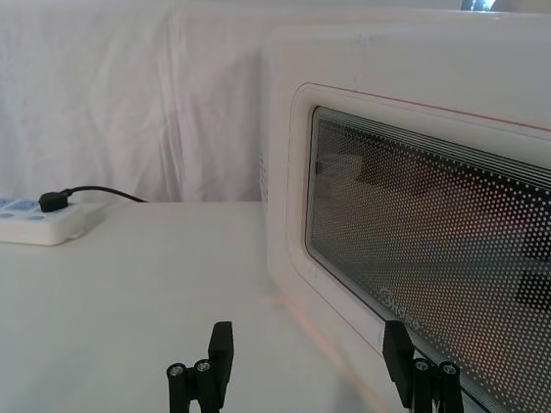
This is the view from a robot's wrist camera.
> Say the depth of the white power strip @ <28, 220>. Report lengths in meters. No need to be exact. Just the number.
0.48
> I want the one farther from the camera, point <316, 241> or point <250, 300>.
point <250, 300>
> Q: distance between the white power strip @ <28, 220> and point <193, 37>, in meters? No need to be exact. Just the number.
0.35
> Which is the closer of the two, point <193, 37> or point <191, 313>?
point <191, 313>
> depth from camera for point <315, 278>
Report lengths in meters. No need to be exact. Just the number.
0.32
> camera-to-point <26, 103> minus camera-to-point <245, 324>, in meters? No need to be exact. Just the number.
0.27
> Between point <250, 300> and point <26, 103>, what's the distance, in meters? No need to be exact. Just the number.
0.51
